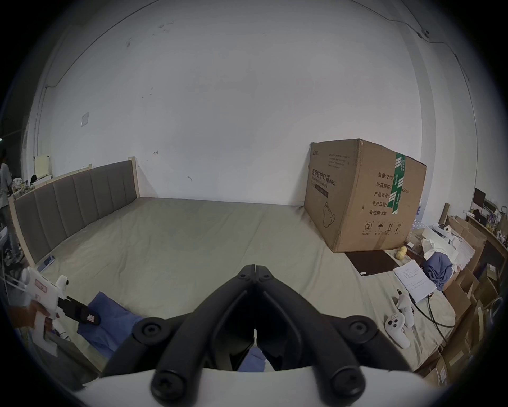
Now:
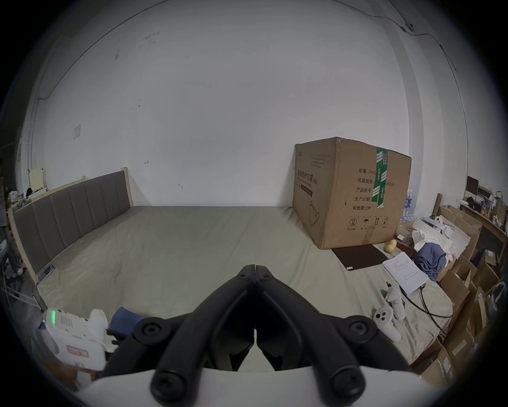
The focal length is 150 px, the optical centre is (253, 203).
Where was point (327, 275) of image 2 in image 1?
[341, 279]
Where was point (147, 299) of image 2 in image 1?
[153, 298]
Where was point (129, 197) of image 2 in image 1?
[136, 188]
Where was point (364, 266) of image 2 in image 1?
[376, 272]
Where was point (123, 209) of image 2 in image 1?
[129, 200]
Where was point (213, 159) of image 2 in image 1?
[225, 153]
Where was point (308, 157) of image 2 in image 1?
[326, 157]
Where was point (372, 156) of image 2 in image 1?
[391, 161]
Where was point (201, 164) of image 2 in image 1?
[212, 158]
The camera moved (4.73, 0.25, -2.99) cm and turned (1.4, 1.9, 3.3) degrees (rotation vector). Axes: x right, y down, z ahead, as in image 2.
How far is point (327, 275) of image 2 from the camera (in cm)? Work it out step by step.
Same point in image 1: (341, 279)
Lens distortion: too large to triangulate
Depth ≈ 47.2 cm
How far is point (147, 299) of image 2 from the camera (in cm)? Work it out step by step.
Same point in image 1: (153, 298)
Lens distortion: too large to triangulate
Depth ≈ 33.5 cm
